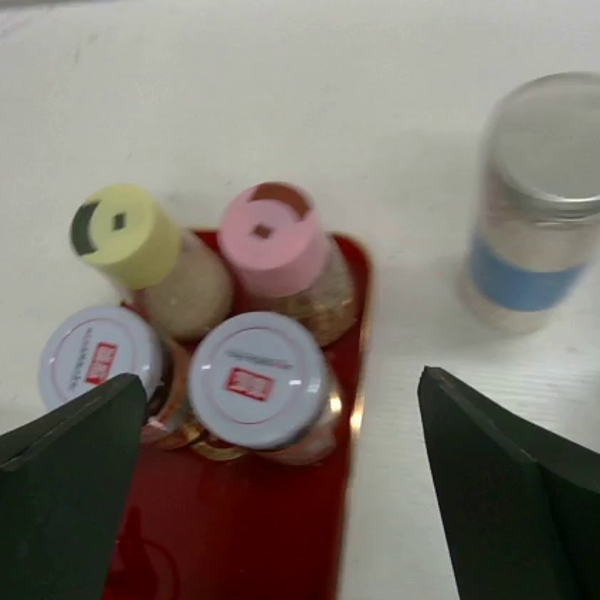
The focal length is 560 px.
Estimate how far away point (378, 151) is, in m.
0.393
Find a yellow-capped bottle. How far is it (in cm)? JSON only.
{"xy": [124, 234], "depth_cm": 27.8}
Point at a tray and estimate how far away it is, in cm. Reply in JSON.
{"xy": [229, 548], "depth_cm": 31.8}
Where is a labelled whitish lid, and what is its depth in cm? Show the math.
Pixel: (260, 383)
Edges: (209, 429), (307, 331)
Apparent size = sqrt((307 - 209)^2 + (429 - 331)^2) = 139 px
Actual size: about 6.1 cm
Depth = focal length * actual size / apparent size = 560 * 6.1 / 139 = 24.6 cm
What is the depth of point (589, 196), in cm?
19.4
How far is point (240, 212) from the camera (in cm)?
26.8
